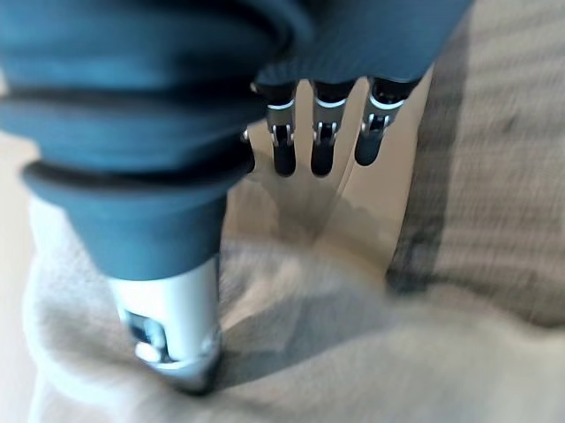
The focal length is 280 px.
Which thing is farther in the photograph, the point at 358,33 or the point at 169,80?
the point at 358,33

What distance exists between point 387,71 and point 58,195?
101 millimetres

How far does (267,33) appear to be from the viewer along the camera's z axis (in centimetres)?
5.1

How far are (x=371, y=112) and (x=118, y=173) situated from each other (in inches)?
5.60

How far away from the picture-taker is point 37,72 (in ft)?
0.126

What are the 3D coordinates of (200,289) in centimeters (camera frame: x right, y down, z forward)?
(-1.7, 1.6, 6.9)

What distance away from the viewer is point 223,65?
42 millimetres

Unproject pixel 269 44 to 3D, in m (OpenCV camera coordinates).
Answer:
(0.000, -0.036, 0.057)

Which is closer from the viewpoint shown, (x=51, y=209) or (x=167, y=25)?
(x=167, y=25)

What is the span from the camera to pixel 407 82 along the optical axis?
122 millimetres

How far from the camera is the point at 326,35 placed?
2.95 inches

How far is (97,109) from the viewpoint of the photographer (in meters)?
0.039

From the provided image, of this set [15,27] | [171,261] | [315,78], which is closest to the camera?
[15,27]

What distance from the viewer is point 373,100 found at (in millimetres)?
143

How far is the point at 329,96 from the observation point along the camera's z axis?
134mm

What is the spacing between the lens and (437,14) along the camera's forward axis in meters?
0.067

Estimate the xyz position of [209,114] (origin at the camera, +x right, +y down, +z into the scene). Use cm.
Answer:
(-0.9, -1.7, 4.2)

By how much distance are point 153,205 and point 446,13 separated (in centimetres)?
8.1

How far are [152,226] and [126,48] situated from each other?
1.07 inches

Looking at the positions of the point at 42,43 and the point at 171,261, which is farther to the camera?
the point at 171,261

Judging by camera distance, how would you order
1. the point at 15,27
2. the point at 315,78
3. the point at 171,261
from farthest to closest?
the point at 315,78 → the point at 171,261 → the point at 15,27
